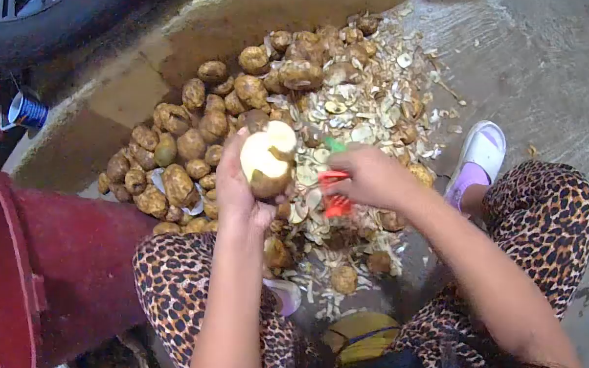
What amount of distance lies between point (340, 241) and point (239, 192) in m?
0.445

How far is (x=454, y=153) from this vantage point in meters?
0.689

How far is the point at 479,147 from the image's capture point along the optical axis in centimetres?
61.4

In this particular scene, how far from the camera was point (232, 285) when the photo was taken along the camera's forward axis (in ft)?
0.952

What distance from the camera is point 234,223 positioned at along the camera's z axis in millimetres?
302

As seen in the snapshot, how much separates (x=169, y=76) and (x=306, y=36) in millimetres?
353

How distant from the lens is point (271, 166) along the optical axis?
0.981 feet

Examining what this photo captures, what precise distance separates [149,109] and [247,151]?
0.593 m

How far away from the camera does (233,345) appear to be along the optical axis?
0.276 meters

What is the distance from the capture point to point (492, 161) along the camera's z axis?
1.981ft

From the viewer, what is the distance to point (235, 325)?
282 millimetres

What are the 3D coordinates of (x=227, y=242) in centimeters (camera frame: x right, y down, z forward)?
(-6.7, 6.0, 29.8)

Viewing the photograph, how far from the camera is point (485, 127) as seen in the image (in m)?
0.619

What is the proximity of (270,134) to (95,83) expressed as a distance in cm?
51.9

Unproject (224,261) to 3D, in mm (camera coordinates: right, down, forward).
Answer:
(-71, 79, 295)

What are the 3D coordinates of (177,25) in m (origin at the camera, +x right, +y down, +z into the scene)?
(-0.234, -0.329, 0.529)
